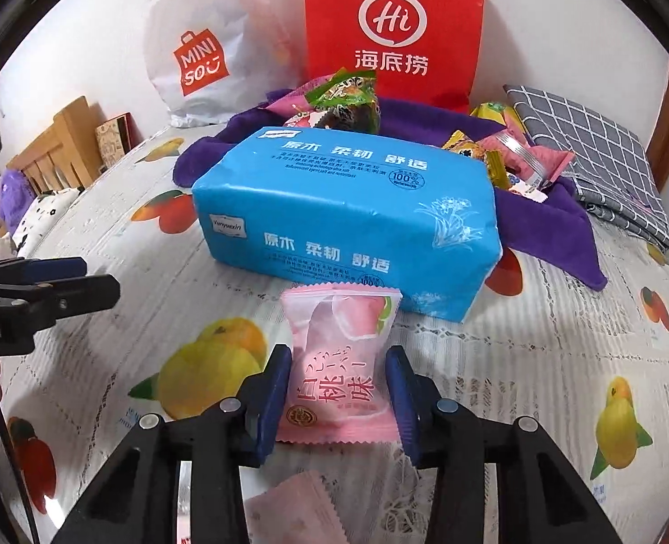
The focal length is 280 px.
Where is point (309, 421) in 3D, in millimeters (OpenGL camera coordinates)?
(-10, -57, -96)

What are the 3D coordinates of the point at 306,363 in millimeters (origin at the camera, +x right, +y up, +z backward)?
(-11, -36, -106)

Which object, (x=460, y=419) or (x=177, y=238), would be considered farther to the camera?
(x=177, y=238)

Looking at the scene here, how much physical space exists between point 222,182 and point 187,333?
0.268 ft

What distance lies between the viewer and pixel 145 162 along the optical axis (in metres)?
0.293

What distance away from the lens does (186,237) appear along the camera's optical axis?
185 millimetres

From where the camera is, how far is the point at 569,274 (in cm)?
16.0

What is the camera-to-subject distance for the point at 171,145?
1.039 feet

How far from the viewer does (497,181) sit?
0.548 ft

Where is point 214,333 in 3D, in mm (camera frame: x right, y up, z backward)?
(-63, -32, -134)

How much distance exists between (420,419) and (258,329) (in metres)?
0.093

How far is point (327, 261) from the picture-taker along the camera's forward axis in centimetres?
13.5

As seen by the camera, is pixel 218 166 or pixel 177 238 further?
pixel 177 238

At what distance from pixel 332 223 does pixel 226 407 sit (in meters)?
0.083

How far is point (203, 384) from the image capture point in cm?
11.4

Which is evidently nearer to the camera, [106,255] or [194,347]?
[194,347]

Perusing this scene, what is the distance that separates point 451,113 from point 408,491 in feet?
1.255

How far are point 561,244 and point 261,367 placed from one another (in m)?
0.217

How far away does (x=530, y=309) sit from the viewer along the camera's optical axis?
142 mm

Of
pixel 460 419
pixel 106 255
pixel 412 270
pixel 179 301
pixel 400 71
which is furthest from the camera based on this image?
pixel 400 71

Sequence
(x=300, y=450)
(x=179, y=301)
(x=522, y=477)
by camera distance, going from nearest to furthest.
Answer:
(x=522, y=477) < (x=300, y=450) < (x=179, y=301)

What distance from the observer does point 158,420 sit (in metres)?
0.062

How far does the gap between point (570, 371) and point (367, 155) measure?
0.170m
